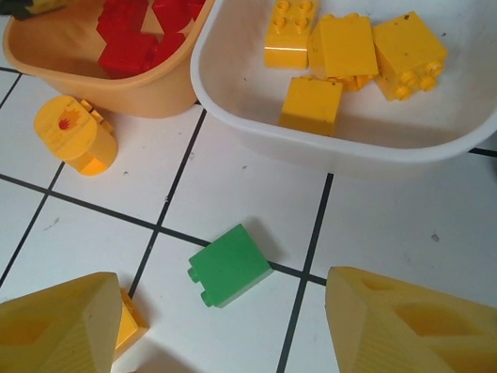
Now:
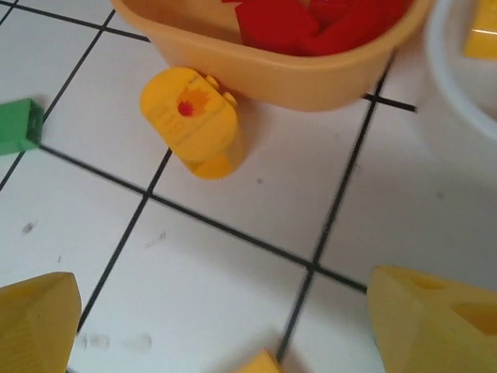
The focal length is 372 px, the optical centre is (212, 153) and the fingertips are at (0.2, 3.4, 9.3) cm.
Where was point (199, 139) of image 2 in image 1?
[71, 145]
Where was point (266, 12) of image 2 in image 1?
[121, 51]
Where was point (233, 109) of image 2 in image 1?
[96, 121]
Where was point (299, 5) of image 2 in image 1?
[155, 41]
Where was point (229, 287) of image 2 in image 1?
[100, 250]
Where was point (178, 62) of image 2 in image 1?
[65, 92]
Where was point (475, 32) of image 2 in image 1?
[266, 49]
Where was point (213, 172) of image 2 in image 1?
[93, 170]
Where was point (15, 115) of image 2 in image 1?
out of view
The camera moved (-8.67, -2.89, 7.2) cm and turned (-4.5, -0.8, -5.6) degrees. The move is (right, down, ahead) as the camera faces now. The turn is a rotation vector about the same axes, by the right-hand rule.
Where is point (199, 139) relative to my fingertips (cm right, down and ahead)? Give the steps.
Match in image 1: (71, 145)
Lens distortion: small
With the camera's turn undone = (71, 145) rotated by (4.5, 0.8, 5.6) degrees = (79, 102)
Parallax in x = 79 - 199 = -120 px
Pixels from centre = 79 - 212 = -133 px
Depth = (focal length * move right - pixels from centre * move ahead) / parallax = (372 * (-8.67) - (-133) * 7.2) / (-120) = (-3225.24 - (-957.6)) / (-120) = -2267.64 / (-120) = 18.9 cm
Right of the camera = (x - centre x) * depth / focal length = (199 - 212) * 18.9 / 372 = -0.7 cm
Down from the camera = (y - centre y) * depth / focal length = (139 - 153) * 18.9 / 372 = -0.7 cm
From the fingertips = (right, down, depth) - fingertips = (-0.7, -0.7, 18.9) - (0.2, 3.4, 9.3) = (-0.9, -4.1, 9.6) cm
Between the fingers? no
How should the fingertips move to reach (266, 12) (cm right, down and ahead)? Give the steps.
Match in image 1: (121, 51)
Lens distortion: small
With the camera's turn undone = (121, 51) rotated by (4.5, 0.8, 5.6) degrees = (136, 11)
Parallax in x = 136 - 266 = -130 px
Pixels from centre = 136 - 212 = -76 px
Depth = (focal length * move right - pixels from centre * move ahead) / parallax = (372 * (-8.67) - (-76) * 7.2) / (-130) = (-3225.24 - (-547.2)) / (-130) = -2678.04 / (-130) = 20.6 cm
Right of the camera = (x - centre x) * depth / focal length = (266 - 212) * 20.6 / 372 = 3.0 cm
Down from the camera = (y - centre y) * depth / focal length = (12 - 153) * 20.6 / 372 = -7.8 cm
From the fingertips = (right, down, depth) - fingertips = (3.0, -7.8, 20.6) - (0.2, 3.4, 9.3) = (2.8, -11.2, 11.3) cm
Between the fingers? no
